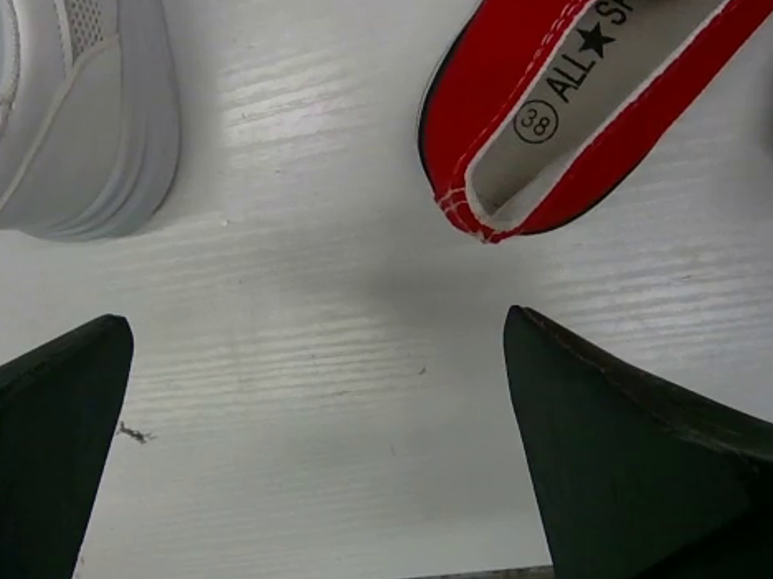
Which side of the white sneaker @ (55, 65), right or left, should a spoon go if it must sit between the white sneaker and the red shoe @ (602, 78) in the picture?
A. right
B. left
A.
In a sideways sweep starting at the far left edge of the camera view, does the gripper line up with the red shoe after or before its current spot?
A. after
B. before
A.
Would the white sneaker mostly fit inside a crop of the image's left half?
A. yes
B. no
A.
